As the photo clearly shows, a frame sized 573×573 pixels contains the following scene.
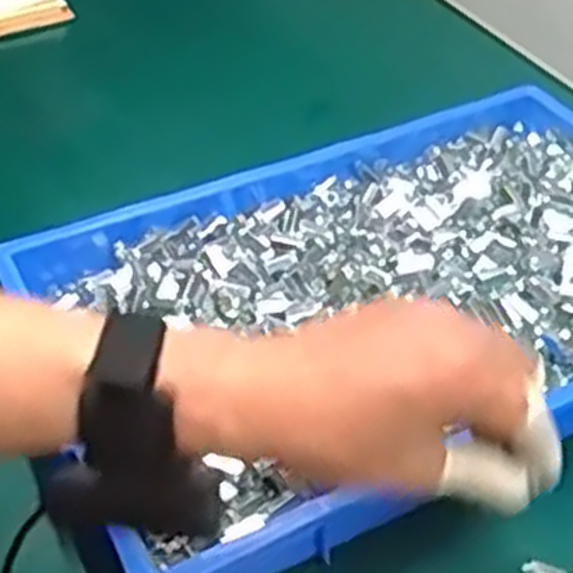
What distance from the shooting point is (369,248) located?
0.60 meters

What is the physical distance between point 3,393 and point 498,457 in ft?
0.66

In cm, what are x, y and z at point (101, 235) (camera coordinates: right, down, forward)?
(-12.0, -3.3, 66.5)

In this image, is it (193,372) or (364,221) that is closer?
(193,372)

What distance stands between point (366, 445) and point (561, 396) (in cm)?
16.4

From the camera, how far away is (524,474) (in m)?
0.43

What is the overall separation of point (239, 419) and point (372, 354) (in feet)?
0.19

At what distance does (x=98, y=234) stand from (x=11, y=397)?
293 mm

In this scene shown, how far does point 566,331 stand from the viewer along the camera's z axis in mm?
564

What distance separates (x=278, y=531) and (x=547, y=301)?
21.8 centimetres

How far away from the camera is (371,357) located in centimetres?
39.1

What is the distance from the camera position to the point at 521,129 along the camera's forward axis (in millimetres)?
743

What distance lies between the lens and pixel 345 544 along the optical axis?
1.665ft

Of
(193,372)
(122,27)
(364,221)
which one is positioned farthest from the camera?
(122,27)

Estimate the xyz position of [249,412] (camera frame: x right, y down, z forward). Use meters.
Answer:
(-0.014, 0.047, 0.383)

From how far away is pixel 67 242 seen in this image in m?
0.66

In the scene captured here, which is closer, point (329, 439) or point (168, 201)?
point (329, 439)

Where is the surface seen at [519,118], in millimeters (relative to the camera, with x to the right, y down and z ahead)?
(179, -129, 762)

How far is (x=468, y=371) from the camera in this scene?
1.277 feet

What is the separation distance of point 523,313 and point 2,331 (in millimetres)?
297

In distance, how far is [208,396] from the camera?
0.38 metres

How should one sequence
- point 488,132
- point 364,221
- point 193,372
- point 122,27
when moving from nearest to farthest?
1. point 193,372
2. point 364,221
3. point 488,132
4. point 122,27

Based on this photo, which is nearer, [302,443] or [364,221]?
[302,443]
